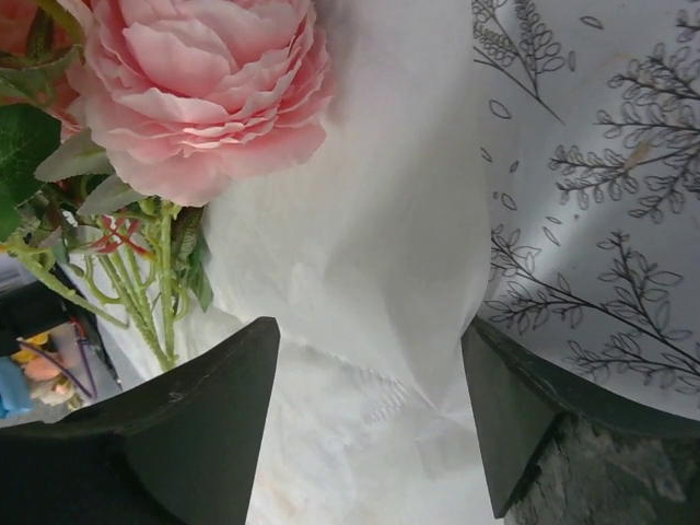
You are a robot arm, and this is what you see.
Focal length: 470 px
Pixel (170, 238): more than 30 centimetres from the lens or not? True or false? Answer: false
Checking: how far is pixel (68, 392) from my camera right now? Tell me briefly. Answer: Maybe 103.7 centimetres.
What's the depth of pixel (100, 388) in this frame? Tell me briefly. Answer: Somewhere near 74.7 centimetres.
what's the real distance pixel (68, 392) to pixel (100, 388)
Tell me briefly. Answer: 37.3 centimetres
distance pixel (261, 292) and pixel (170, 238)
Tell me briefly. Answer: They're about 5.0 centimetres apart.
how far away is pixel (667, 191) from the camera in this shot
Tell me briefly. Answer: It's roughly 9.6 centimetres from the lens.
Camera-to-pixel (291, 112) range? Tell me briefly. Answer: Approximately 13.1 centimetres.
